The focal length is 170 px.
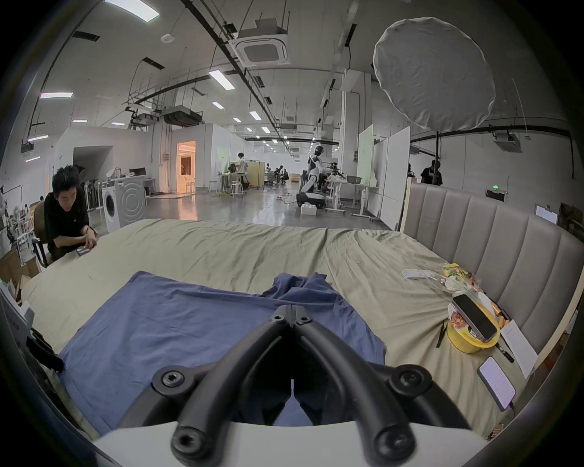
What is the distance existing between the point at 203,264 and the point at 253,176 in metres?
6.91

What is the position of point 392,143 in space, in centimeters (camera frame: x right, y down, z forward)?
(187.3, -168.5, 259.5)

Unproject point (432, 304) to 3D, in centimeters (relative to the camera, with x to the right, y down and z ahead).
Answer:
(42.0, 21.1, 37.7)

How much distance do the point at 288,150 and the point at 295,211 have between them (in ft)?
13.36

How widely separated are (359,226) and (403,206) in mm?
919

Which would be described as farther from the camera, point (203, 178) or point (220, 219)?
point (203, 178)

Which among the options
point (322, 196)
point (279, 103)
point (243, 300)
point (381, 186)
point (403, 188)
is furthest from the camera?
point (279, 103)

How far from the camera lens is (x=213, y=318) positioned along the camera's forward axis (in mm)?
331

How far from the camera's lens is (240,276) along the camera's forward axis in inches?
19.73

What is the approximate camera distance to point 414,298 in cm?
41.3

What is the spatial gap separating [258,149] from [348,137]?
12.306 ft

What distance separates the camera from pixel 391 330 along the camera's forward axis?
31.6 cm

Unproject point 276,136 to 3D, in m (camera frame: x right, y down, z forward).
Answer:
(-0.680, -4.216, 6.731)

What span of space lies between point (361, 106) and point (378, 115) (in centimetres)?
121.6

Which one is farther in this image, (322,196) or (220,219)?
(322,196)

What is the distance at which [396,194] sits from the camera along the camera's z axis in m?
2.54

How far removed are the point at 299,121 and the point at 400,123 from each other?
4.42m

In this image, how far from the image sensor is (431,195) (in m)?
0.74

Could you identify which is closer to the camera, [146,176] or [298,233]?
[298,233]

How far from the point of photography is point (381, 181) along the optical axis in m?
3.24

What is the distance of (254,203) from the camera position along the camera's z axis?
449.9 centimetres

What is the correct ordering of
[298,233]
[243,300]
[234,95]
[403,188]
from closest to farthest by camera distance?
[243,300] < [298,233] < [403,188] < [234,95]

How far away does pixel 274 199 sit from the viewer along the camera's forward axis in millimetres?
5160
